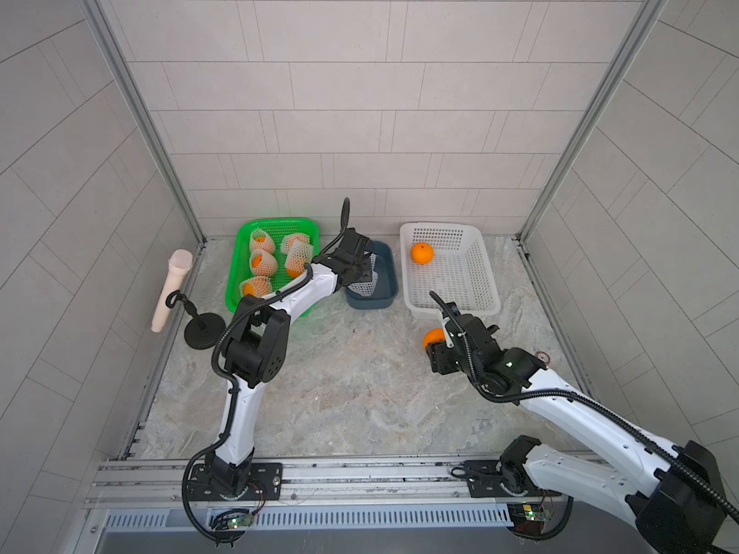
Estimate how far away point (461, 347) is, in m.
0.630
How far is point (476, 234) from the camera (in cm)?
111.4
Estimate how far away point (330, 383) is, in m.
0.888
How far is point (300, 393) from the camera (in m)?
0.872
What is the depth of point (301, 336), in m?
0.976
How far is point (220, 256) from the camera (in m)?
1.165
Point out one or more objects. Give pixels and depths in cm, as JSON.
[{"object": "orange front right", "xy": [422, 253], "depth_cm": 112.2}, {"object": "beige microphone", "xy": [180, 261], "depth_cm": 76.3}]
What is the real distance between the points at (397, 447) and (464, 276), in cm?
56.7
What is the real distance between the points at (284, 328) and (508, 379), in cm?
36.9
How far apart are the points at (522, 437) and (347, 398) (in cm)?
39.6
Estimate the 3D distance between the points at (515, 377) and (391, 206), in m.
0.750
